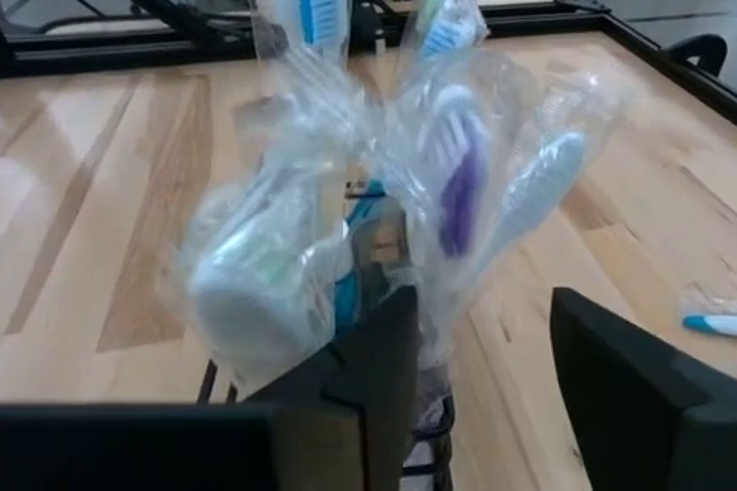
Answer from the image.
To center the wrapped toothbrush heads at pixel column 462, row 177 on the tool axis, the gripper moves 1 centimetre to the left and 3 centimetres up.
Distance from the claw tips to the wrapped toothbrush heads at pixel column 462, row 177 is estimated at 3 centimetres.
